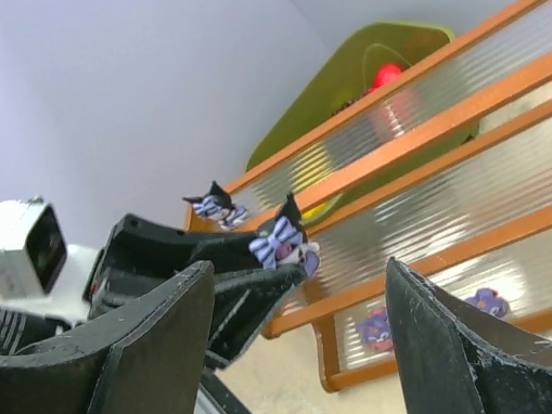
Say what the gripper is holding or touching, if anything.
a small black item with pointed tips and a bow

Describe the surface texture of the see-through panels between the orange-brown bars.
ribbed with parallel lines

What is the distance between the surface at column 92, row 100 and the held toy near column 284, row 242, measured point to point (mm)?
564

Compute the depth of the surface at column 116, row 280 in camera coordinates. I need it in mm.
251

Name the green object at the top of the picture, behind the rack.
a plastic bin

Of the surface at column 473, row 284 and the held toy near column 284, row 242, which is a longer way from the camera?
surface at column 473, row 284

